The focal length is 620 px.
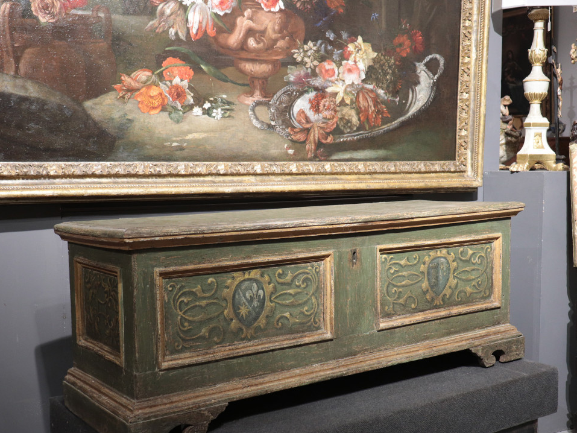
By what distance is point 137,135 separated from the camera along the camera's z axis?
232cm

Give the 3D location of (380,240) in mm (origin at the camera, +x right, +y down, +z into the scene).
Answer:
(318, 85, 2157)

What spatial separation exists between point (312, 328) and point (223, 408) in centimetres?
39

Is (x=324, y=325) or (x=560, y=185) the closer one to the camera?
(x=324, y=325)

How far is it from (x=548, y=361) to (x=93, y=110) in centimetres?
242

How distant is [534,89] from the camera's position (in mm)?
3195

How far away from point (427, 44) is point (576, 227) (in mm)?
1086

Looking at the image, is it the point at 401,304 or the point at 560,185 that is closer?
the point at 401,304

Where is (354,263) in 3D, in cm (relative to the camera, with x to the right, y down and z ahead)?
(22, 16, 210)

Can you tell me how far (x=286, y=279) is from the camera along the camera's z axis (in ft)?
6.44

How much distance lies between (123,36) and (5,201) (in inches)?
28.3

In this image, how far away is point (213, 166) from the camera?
2.45m

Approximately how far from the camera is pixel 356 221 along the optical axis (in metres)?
2.06

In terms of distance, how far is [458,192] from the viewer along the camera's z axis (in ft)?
10.4

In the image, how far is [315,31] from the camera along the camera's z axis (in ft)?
8.61

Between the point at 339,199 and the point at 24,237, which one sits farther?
the point at 339,199

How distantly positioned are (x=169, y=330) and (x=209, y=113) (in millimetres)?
1002

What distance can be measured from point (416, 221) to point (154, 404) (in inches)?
42.6

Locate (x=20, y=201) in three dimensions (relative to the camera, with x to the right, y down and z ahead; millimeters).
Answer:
(-938, -54, 2161)

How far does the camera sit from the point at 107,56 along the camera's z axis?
224 centimetres

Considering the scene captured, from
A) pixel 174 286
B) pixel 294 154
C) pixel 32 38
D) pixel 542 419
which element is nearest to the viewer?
pixel 174 286

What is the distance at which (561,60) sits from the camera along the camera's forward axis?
19.4 feet

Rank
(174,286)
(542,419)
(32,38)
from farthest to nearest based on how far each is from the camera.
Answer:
1. (542,419)
2. (32,38)
3. (174,286)
